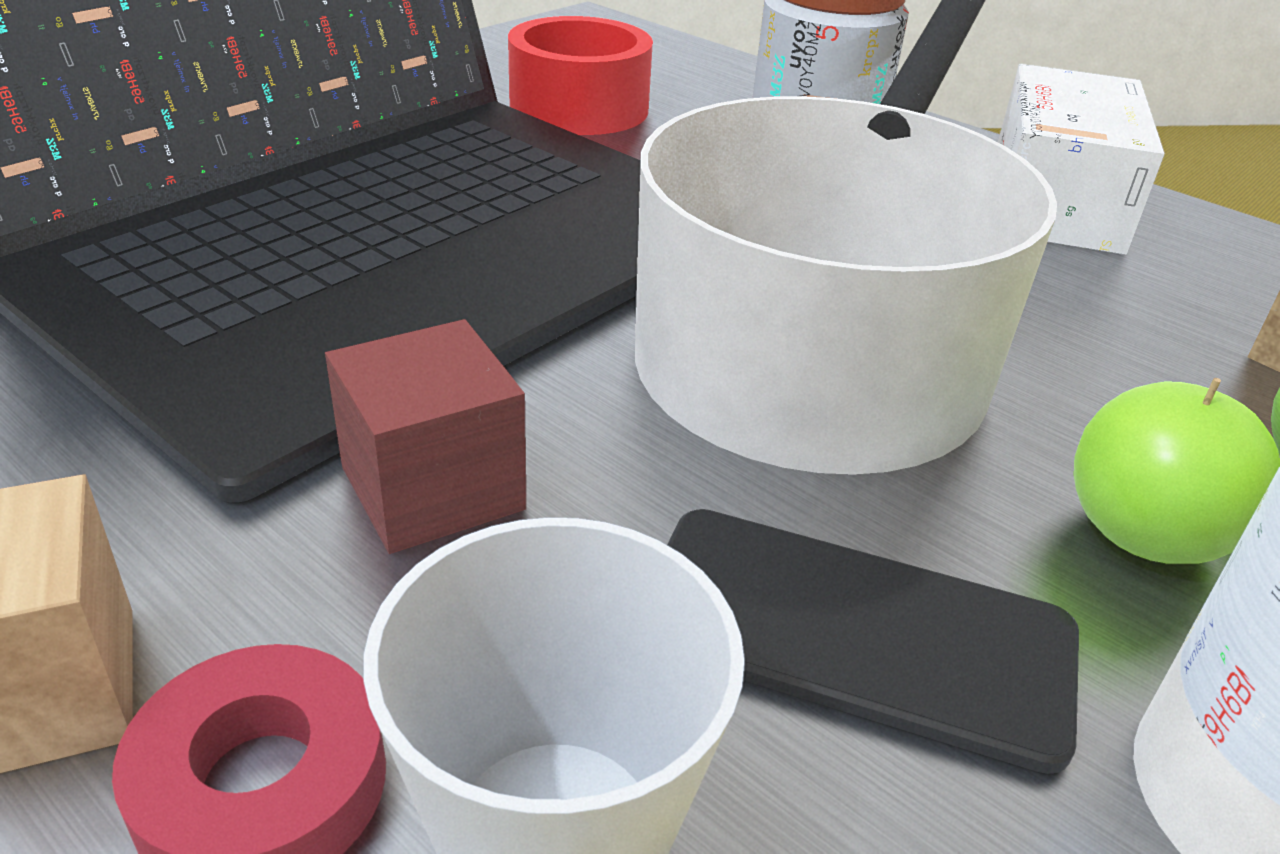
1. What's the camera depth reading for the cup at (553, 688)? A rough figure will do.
approximately 12 inches
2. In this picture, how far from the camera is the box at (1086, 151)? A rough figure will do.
approximately 23 inches
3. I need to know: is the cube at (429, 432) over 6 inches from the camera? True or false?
true
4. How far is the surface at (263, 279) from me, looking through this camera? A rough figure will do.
approximately 20 inches
